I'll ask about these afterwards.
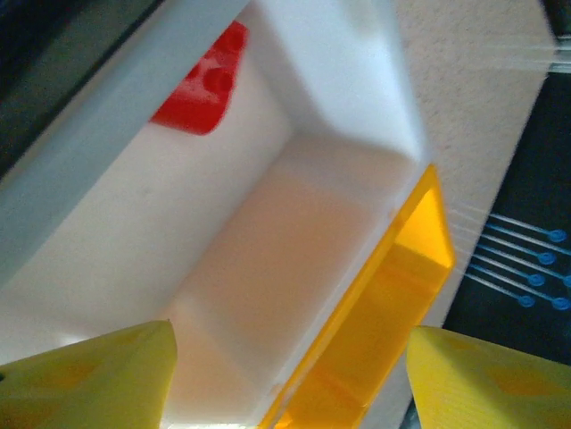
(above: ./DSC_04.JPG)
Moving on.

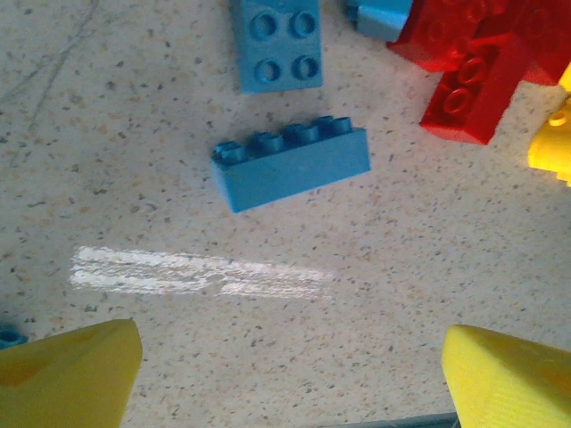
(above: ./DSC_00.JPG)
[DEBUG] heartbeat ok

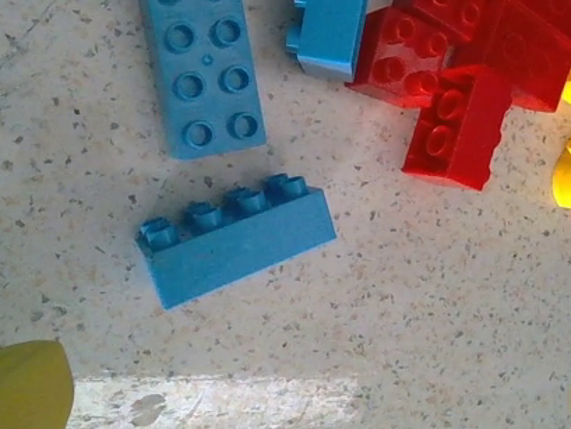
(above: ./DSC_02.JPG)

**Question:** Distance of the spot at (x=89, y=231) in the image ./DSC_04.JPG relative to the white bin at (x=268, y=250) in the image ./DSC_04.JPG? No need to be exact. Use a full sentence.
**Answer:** The direct distance between the white bin at (x=268, y=250) in the image ./DSC_04.JPG and the spot at (x=89, y=231) in the image ./DSC_04.JPG works out to 8 cm.

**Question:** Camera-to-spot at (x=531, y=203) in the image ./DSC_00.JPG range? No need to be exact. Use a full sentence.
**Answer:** Relative to the camera, the spot at (x=531, y=203) in the image ./DSC_00.JPG sits at a depth of 24 cm.

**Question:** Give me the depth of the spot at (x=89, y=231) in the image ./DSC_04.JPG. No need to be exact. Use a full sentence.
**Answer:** The spot at (x=89, y=231) in the image ./DSC_04.JPG lies at roughly 14 cm from the camera.

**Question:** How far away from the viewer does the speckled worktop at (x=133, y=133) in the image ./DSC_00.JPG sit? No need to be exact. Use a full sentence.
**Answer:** The camera sees the speckled worktop at (x=133, y=133) in the image ./DSC_00.JPG at a depth of 15 cm.

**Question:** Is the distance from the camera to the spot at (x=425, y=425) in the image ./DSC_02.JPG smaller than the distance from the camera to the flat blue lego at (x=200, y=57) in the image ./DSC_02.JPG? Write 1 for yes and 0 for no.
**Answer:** 0

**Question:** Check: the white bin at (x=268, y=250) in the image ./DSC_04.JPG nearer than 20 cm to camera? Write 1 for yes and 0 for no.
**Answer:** 1

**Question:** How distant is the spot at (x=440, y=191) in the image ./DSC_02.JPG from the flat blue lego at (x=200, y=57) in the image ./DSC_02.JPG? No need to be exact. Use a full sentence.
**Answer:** From the flat blue lego at (x=200, y=57) in the image ./DSC_02.JPG to the spot at (x=440, y=191) in the image ./DSC_02.JPG it is 13 cm.

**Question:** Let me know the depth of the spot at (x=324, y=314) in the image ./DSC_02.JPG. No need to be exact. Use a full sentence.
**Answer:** The spot at (x=324, y=314) in the image ./DSC_02.JPG lies at roughly 23 cm from the camera.

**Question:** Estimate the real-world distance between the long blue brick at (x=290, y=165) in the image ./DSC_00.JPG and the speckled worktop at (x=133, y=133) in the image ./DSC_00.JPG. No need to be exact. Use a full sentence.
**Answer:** The segment joining the long blue brick at (x=290, y=165) in the image ./DSC_00.JPG and the speckled worktop at (x=133, y=133) in the image ./DSC_00.JPG has a length of 7 cm.

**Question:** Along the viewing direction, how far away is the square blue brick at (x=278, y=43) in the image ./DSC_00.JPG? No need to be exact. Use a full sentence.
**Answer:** The square blue brick at (x=278, y=43) in the image ./DSC_00.JPG has a depth from the camera of 14 cm.

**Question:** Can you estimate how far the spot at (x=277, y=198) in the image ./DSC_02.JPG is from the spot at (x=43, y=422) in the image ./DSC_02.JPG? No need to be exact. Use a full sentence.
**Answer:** The 3D distance between the spot at (x=43, y=422) in the image ./DSC_02.JPG and the spot at (x=277, y=198) in the image ./DSC_02.JPG comes to 11 cm.

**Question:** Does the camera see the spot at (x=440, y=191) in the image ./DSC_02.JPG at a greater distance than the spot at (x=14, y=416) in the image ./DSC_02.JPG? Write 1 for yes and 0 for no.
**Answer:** 1

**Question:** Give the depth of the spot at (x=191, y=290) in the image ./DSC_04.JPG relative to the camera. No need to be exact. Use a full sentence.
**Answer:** From the lens, the spot at (x=191, y=290) in the image ./DSC_04.JPG is about 18 cm away.

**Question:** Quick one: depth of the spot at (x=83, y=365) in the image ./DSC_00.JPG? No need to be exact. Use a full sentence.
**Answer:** Seen from the camera, the spot at (x=83, y=365) in the image ./DSC_00.JPG lies at a depth of 7 cm.

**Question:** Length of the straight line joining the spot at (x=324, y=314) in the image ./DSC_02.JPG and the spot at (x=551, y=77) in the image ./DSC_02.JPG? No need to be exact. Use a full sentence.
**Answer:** Going straight from the spot at (x=324, y=314) in the image ./DSC_02.JPG to the spot at (x=551, y=77) in the image ./DSC_02.JPG covers 14 cm.

